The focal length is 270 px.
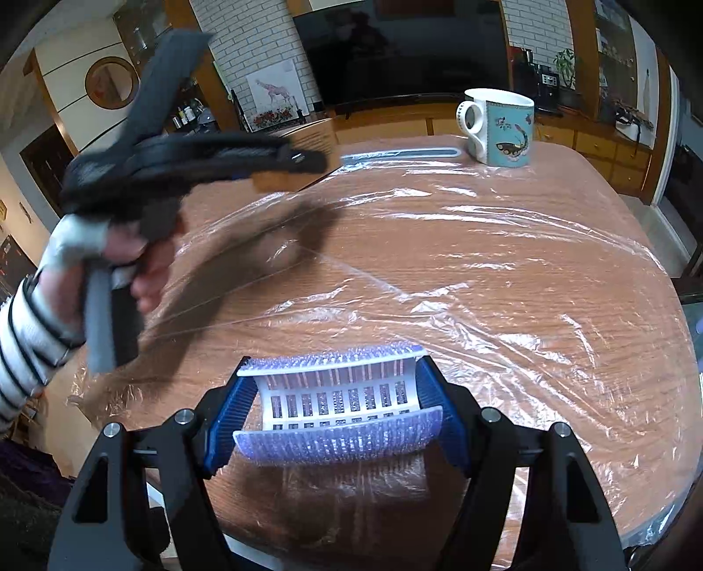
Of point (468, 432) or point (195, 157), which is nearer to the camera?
point (468, 432)

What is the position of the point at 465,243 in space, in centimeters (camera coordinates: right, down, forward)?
(9.7, -4.0, 18.9)

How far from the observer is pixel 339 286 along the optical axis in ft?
0.64

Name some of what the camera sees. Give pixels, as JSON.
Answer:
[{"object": "striped sleeve", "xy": [22, 352]}]

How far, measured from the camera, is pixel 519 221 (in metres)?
0.19

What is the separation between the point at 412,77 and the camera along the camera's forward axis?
117.3 centimetres

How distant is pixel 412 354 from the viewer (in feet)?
0.32

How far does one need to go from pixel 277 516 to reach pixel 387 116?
1.71 m

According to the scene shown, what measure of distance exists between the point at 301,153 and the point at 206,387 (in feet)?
0.58

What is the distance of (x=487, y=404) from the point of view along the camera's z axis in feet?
0.39

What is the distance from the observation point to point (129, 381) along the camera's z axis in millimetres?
192

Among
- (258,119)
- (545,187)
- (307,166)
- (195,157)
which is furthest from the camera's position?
(258,119)

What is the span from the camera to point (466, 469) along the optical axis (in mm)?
58

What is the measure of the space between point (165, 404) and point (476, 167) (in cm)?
38.0

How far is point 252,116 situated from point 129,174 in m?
2.08

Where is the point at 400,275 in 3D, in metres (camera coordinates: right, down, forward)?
(0.044, -0.014, 0.186)

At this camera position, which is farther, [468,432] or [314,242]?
[314,242]

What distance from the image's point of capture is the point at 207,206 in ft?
1.18
